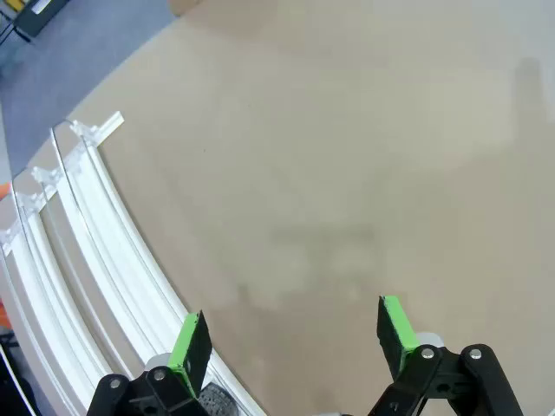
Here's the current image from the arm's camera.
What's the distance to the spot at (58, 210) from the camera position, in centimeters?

28.4 centimeters, roughly.

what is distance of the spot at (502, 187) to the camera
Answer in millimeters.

231 millimeters, roughly.

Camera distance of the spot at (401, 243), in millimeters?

238 millimeters, roughly.

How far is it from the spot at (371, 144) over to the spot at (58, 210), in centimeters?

Best guess: 32.8 centimeters.

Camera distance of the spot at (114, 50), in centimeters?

136.5 centimeters, roughly.

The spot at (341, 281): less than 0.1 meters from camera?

no

